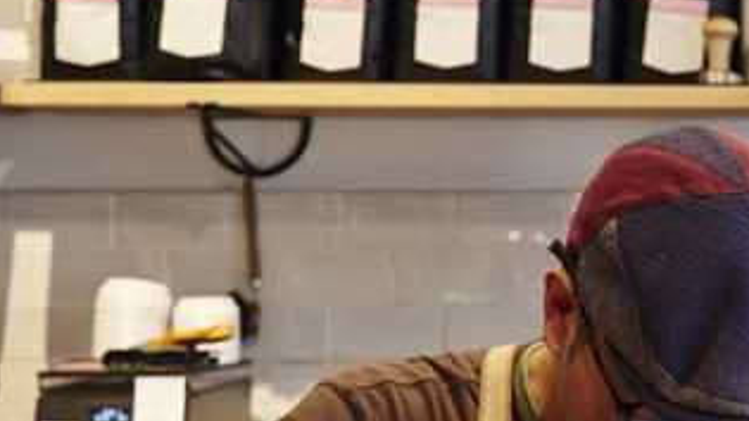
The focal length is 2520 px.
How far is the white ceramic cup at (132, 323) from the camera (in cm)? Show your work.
Opposite edges: (132, 276), (132, 350)
Actual span ≈ 10.9 cm
Apparent span = 350 - 276 = 74 px
Depth = focal length * actual span / apparent span = 2520 * 10.9 / 74 = 371.2 cm
